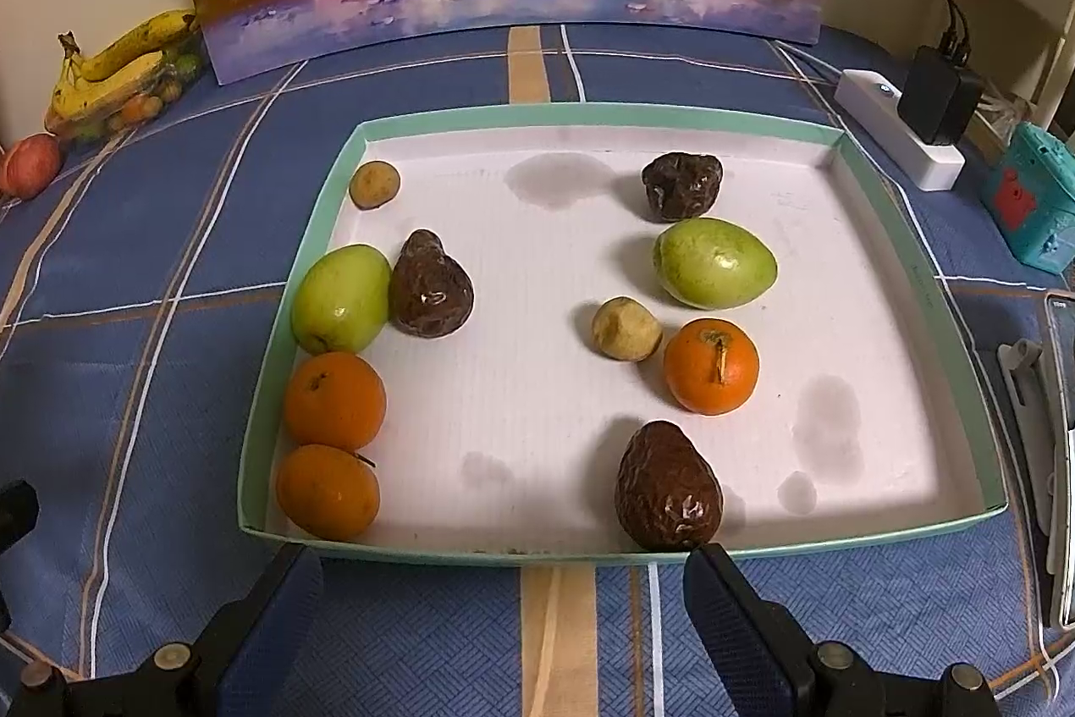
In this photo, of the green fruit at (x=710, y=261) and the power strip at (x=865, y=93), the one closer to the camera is the green fruit.
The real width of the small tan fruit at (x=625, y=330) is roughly 2.6 centimetres.
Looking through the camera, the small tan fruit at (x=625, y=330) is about 18.4 centimetres away.
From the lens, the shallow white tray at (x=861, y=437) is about 17.6 centimetres away.
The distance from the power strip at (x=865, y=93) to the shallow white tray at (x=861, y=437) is 28.7 centimetres.
